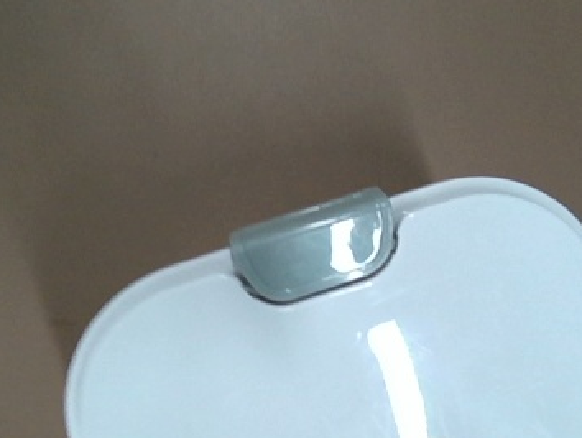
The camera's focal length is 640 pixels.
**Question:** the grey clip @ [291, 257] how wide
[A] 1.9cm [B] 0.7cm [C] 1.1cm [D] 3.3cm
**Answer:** D

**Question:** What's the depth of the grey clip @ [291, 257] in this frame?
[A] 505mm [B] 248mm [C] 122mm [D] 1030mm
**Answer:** B

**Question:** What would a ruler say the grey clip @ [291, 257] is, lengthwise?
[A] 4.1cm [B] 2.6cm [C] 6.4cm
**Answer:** C

